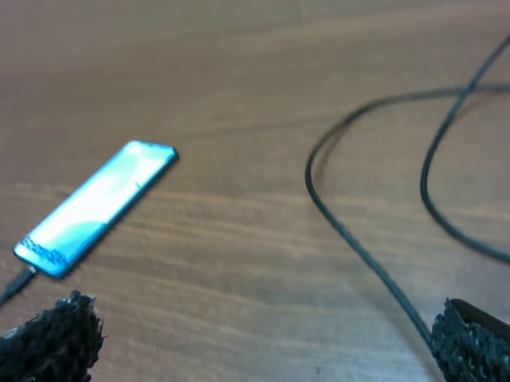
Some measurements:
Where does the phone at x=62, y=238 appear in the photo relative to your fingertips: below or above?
above
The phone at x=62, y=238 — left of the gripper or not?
yes
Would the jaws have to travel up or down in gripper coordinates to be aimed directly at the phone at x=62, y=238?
down
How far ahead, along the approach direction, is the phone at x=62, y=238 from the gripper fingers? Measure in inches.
7.1 inches
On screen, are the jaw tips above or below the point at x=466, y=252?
below
